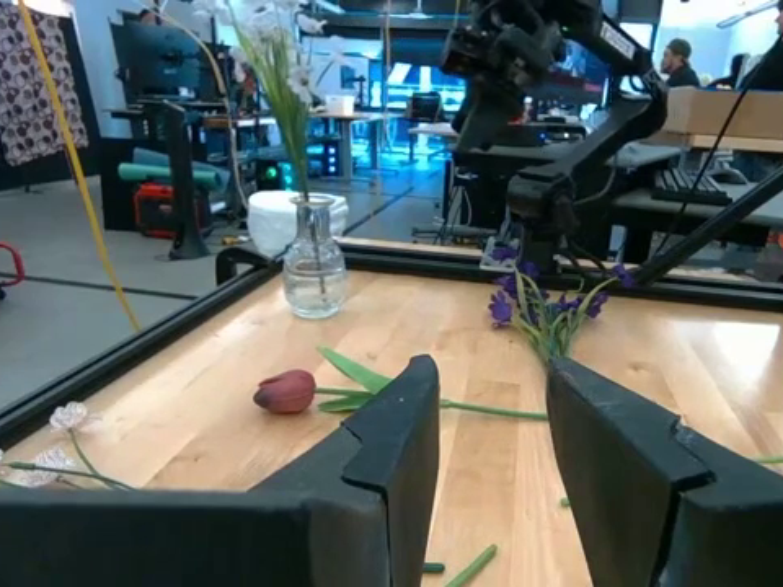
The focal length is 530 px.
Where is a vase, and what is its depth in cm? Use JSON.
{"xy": [314, 260], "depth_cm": 59.0}
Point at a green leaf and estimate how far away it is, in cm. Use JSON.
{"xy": [361, 374], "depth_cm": 47.5}
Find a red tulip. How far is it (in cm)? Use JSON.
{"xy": [284, 397], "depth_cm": 40.9}
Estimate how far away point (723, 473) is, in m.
0.061
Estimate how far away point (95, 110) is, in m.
4.423
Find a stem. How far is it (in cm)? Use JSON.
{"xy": [486, 555], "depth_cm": 29.7}
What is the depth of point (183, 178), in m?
3.787
